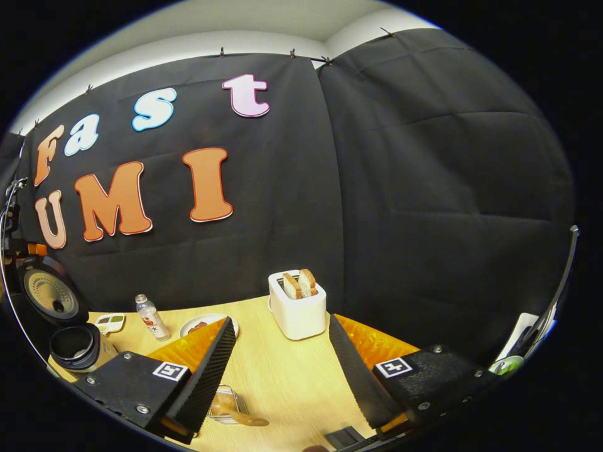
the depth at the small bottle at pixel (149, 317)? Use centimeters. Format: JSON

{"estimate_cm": 41.0}

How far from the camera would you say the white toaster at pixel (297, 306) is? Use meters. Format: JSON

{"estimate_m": 0.443}

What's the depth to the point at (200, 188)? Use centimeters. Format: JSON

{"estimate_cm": 65.5}

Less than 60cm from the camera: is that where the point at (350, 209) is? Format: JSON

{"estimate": false}

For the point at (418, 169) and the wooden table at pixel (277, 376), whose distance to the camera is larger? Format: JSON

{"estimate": "point at (418, 169)"}

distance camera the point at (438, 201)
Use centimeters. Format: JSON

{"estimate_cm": 54.1}

